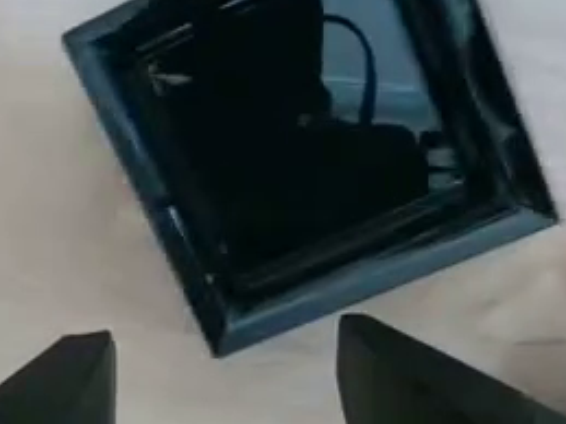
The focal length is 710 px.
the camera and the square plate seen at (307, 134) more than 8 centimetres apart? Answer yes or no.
yes
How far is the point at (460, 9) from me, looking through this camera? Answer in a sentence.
The z-distance from the camera to the point at (460, 9) is 13.6 centimetres.
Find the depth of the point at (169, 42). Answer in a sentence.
Along the camera's viewing axis, the point at (169, 42) is 13.4 centimetres out.
